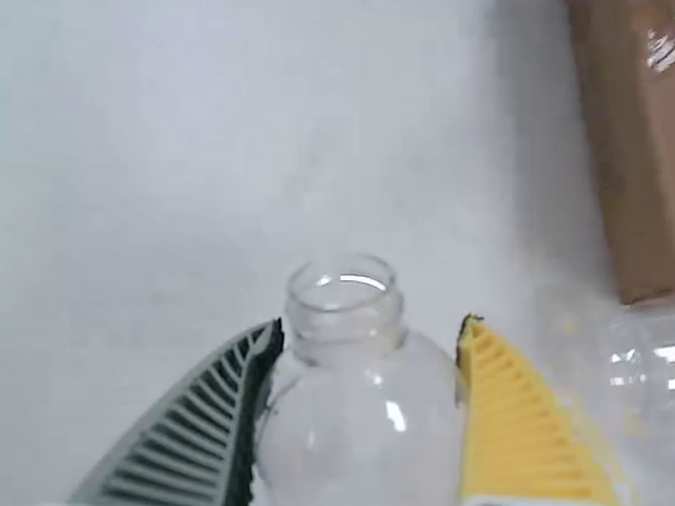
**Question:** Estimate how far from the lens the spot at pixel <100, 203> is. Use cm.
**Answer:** About 24.7 centimetres.

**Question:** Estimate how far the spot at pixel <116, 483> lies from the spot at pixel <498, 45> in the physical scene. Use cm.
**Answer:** About 21.0 centimetres.

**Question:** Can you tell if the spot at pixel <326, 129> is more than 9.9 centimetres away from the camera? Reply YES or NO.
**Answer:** YES.

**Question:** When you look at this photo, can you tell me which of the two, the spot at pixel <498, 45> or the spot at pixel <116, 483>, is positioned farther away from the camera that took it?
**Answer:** The spot at pixel <498, 45>.

